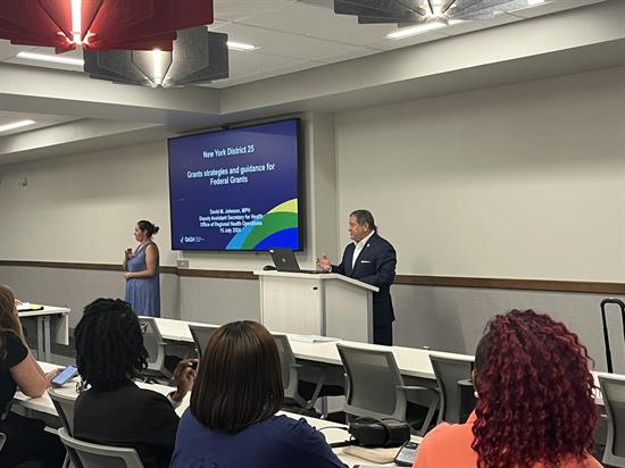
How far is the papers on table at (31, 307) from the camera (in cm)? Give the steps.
Edges: (17, 307), (43, 306)
Physical size ≈ 24.3 cm
Apparent size = sqrt((43 - 17)^2 + (307 - 306)^2) = 26 px
Focal length ≈ 790 px
Distance = focal length * physical size / apparent size = 790 * 24.3 / 26 = 738.3 cm
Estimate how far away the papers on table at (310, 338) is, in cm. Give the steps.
Edges: (287, 337), (340, 340)
Physical size ≈ 37.5 cm
Apparent size = sqrt((340 - 287)^2 + (340 - 337)^2) = 53 px
Distance = focal length * physical size / apparent size = 790 * 37.5 / 53 = 559.0 cm
